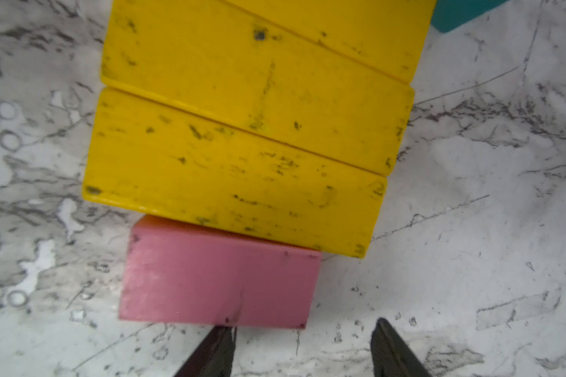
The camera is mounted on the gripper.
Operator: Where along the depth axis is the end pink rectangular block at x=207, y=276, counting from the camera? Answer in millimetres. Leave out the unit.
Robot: 82
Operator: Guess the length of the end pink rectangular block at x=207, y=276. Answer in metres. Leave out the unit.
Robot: 0.059
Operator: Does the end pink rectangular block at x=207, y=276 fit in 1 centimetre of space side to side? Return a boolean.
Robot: False
